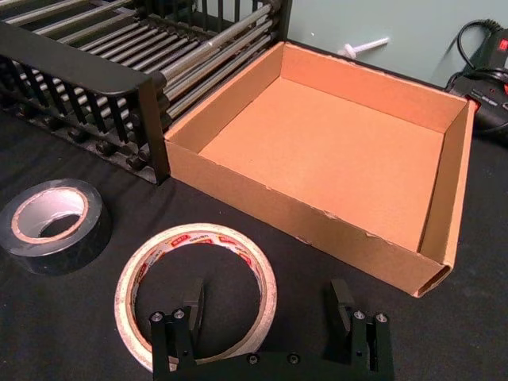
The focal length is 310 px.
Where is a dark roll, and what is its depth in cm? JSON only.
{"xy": [51, 225], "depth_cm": 21.3}
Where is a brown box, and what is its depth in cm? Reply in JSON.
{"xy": [301, 209], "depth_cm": 19.6}
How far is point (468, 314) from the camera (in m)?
0.19
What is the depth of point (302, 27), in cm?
43.2
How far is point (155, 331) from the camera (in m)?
0.15
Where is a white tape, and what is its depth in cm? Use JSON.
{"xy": [209, 237], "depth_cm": 21.0}
